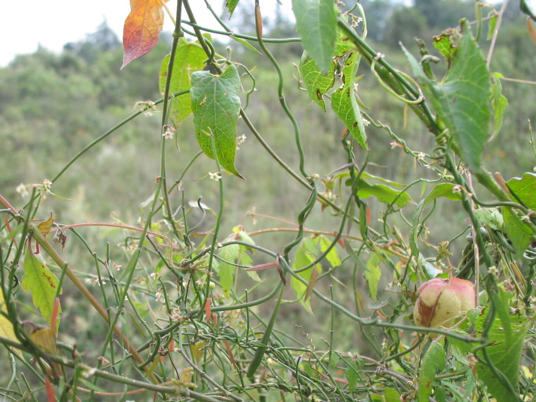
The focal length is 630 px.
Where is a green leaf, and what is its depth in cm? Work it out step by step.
Pixel: (463, 99)
Opposite edges: (464, 26), (472, 169)
Apparent size = √((472 − 464)² + (169 − 26)²) = 143 px
Actual size ≈ 5.0 cm
Depth = focal length × actual size / apparent size = 630 × 5.0 / 143 = 22.0 cm
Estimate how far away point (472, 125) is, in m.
0.220
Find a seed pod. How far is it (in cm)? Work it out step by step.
Pixel: (443, 302)
Opposite edges: (413, 317), (473, 285)
Apparent size = √((473 − 413)² + (317 − 285)²) = 68 px
Actual size ≈ 3.4 cm
Depth = focal length × actual size / apparent size = 630 × 3.4 / 68 = 31.5 cm
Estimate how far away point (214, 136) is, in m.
0.287
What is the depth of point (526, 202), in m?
0.262
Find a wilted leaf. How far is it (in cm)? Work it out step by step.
Pixel: (217, 114)
Opposite edges: (211, 73), (222, 166)
Apparent size = √((222 − 211)² + (166 − 73)²) = 94 px
Actual size ≈ 4.2 cm
Depth = focal length × actual size / apparent size = 630 × 4.2 / 94 = 28.1 cm
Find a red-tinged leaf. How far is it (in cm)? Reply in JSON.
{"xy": [143, 23], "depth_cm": 31.8}
